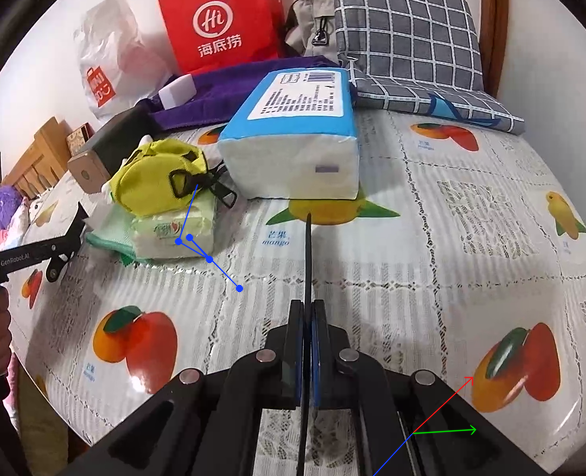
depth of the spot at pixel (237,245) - 15.8 cm
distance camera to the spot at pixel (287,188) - 16.9 cm
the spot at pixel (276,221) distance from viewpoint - 16.5 cm
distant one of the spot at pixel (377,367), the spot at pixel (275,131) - The spot at pixel (275,131)
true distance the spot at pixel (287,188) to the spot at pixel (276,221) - 2.5 cm
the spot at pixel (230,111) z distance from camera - 27.2 cm
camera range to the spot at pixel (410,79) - 30.6 cm
